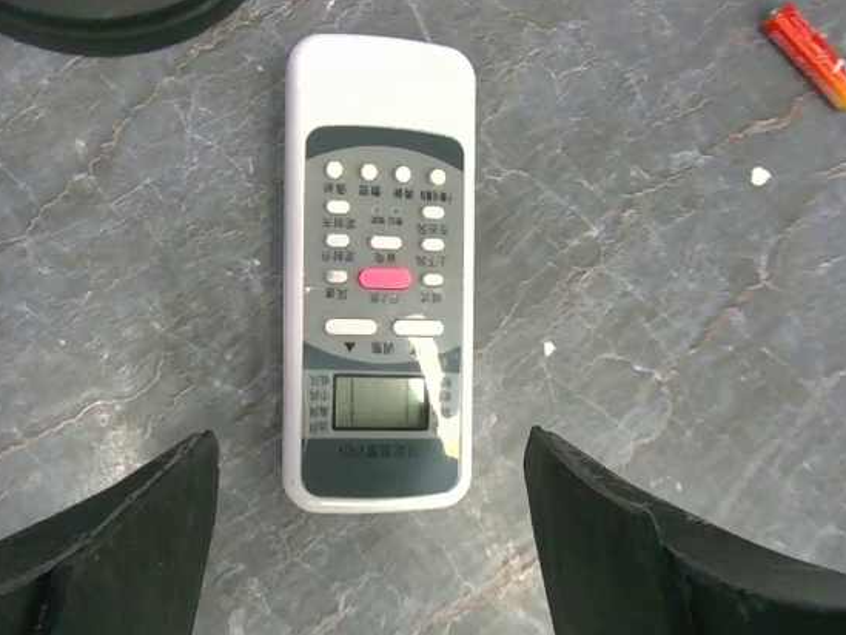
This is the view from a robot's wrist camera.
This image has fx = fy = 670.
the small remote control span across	5.3 cm
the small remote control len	13.2 cm
